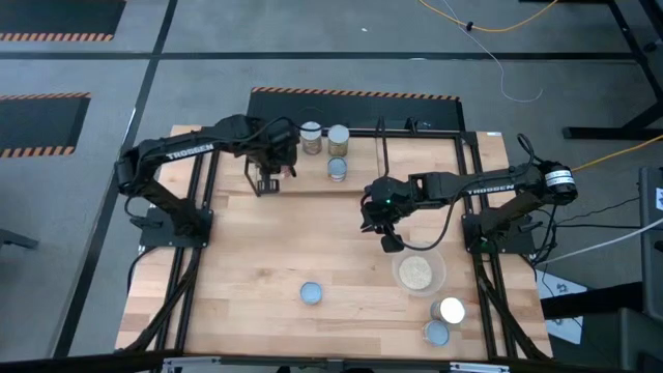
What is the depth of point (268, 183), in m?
0.837
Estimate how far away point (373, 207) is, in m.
0.797
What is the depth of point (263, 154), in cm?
77.0
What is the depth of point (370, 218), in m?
0.781
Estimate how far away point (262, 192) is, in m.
0.837
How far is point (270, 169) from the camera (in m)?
0.866
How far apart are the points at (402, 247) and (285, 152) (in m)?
0.374
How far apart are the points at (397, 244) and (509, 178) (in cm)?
29.0
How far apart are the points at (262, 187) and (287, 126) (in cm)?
18.6
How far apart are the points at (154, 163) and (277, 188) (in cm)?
28.5
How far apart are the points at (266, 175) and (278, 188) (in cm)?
4.5
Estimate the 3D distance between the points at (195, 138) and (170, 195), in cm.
24.1
